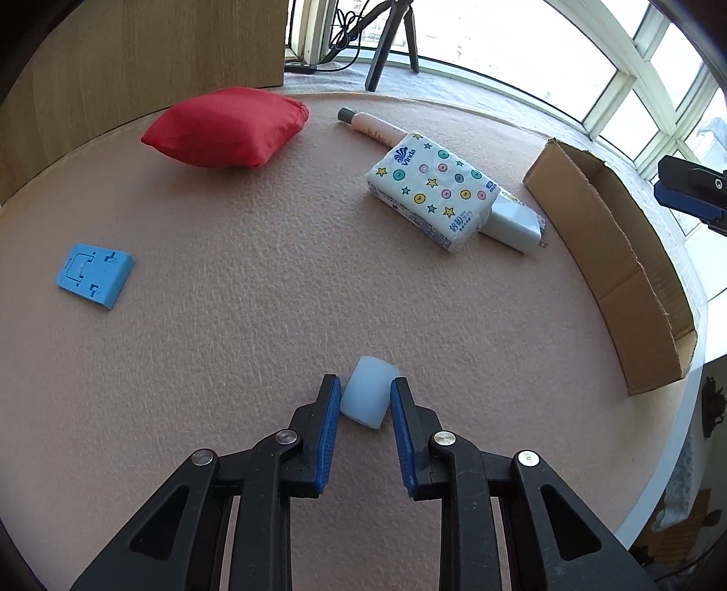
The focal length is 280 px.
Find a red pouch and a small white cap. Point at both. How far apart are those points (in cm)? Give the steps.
Red pouch: at (231, 126), depth ≈ 13.0 cm
Small white cap: at (367, 394), depth ≈ 11.9 cm
Gap in the image plane ≈ 17.2 cm
Depth gap = 13.0 − 11.9 = 1.1 cm
Straight-line distance = √(gap in the image plane² + depth gap²) = √(17.2² + 1.1²) = 17.2 cm
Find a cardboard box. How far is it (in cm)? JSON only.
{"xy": [561, 179], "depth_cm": 19.3}
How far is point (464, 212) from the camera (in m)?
0.15
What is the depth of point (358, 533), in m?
0.10
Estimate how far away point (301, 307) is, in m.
0.14
